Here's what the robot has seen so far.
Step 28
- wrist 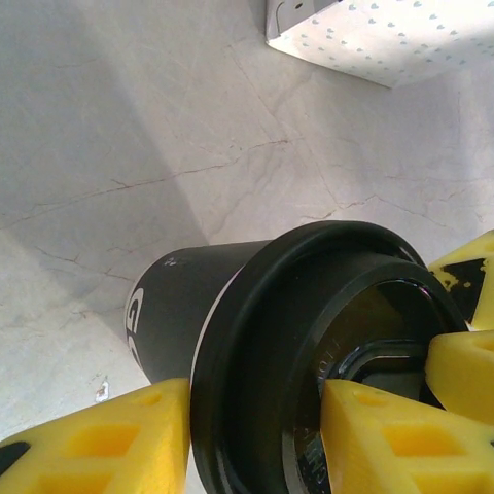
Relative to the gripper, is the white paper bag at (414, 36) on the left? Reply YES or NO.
NO.
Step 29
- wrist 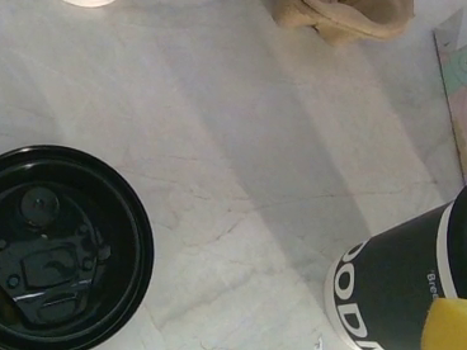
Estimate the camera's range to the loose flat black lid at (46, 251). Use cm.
Looks like 22.4 cm.
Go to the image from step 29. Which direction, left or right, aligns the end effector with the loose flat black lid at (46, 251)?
Left, no doubt.
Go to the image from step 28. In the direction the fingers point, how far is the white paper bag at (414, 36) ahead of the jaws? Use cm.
15.2 cm from the fingertips.
